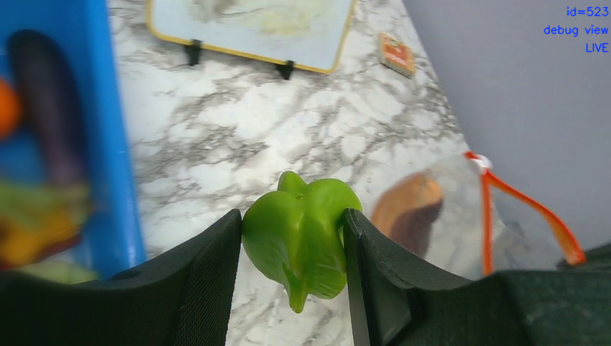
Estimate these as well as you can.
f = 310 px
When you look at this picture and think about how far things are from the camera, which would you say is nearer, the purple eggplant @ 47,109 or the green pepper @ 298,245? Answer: The nearer one is the green pepper.
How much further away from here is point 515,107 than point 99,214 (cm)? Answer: Point 515,107 is farther by 43.3 cm.
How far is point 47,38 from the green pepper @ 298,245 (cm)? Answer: approx 36.2 cm
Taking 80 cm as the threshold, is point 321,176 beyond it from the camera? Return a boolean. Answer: false
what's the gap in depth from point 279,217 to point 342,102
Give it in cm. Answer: 45.9 cm more distance.
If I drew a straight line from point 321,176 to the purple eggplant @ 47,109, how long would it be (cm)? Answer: Straight line: 35.3 cm.
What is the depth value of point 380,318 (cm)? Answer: Its depth is about 7.1 cm.
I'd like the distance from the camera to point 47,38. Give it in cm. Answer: 31.3 cm from the camera.
